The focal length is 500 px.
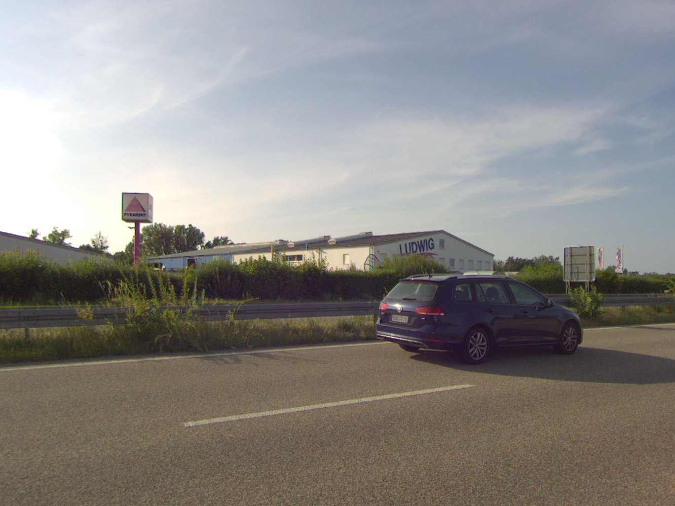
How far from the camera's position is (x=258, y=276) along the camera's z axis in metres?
31.2

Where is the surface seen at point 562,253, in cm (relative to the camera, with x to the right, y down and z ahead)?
(1734, 5, 4028)

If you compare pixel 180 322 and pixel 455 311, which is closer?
pixel 455 311

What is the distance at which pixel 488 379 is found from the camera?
7.12 meters

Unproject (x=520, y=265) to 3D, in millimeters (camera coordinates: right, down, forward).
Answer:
(17660, 1201, 50189)

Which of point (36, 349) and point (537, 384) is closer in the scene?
point (537, 384)

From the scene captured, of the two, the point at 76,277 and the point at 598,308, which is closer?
the point at 598,308

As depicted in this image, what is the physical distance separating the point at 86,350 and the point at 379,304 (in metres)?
4.89

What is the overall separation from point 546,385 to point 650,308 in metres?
16.0

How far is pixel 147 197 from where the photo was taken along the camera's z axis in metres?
38.3

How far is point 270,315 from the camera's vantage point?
37.1ft

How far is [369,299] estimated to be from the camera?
7.59 metres

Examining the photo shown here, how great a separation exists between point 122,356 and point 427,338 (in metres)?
5.00

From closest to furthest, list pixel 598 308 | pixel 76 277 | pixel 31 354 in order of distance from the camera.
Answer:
1. pixel 31 354
2. pixel 598 308
3. pixel 76 277

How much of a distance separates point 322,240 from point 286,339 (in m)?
59.8

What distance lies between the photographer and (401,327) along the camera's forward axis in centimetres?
763

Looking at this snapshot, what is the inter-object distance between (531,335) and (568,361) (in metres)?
0.81

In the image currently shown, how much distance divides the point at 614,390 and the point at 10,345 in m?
9.21

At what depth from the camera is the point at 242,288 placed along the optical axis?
1211 inches

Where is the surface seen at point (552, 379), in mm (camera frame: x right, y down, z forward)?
(3024, 1725, 7293)

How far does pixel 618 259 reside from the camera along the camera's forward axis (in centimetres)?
7437

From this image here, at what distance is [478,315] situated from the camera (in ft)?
28.2

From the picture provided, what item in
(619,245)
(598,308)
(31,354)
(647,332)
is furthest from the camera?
(619,245)
